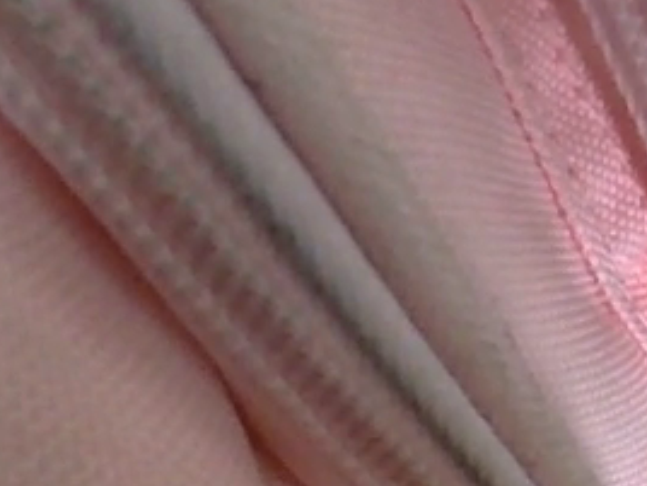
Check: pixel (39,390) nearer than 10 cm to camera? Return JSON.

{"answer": true}

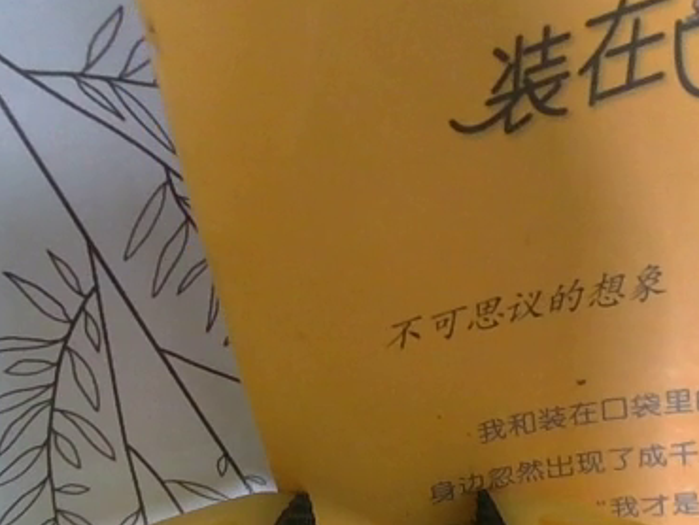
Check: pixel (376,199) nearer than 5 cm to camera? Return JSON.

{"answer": false}

